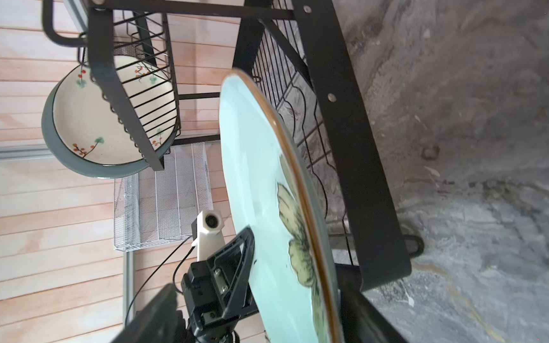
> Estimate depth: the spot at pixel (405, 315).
0.22 meters from the camera.
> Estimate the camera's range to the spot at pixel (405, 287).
The depth is 0.21 meters.
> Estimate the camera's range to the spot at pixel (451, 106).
0.16 meters from the camera.
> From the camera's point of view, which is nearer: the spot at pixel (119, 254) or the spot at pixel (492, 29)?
I'd say the spot at pixel (492, 29).
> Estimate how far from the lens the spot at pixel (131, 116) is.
It's 0.21 meters away.
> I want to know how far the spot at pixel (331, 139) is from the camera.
Roughly 0.18 meters.
